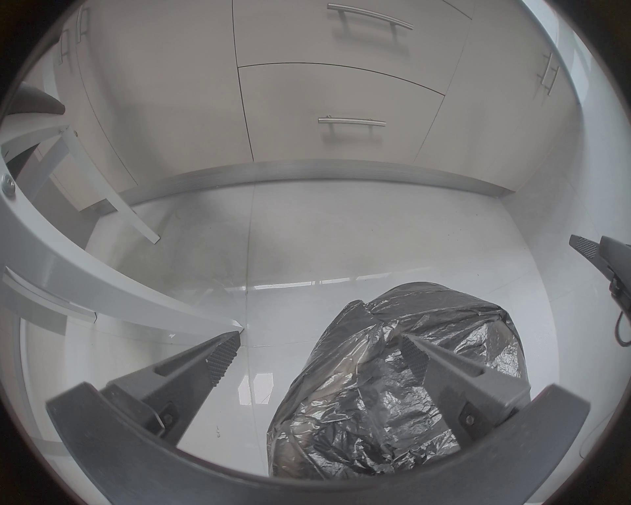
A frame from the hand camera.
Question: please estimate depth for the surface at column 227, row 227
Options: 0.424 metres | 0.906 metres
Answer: 0.424 metres

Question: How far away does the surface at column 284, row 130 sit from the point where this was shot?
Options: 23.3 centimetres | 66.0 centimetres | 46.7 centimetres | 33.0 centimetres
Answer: 33.0 centimetres

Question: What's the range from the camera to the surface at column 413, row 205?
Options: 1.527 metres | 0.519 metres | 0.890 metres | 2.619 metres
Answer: 0.519 metres

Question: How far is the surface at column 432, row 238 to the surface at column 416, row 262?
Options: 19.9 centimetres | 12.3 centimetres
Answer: 12.3 centimetres

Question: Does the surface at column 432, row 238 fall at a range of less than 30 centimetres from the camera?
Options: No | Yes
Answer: No

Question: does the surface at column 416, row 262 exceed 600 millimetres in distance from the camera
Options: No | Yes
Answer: No

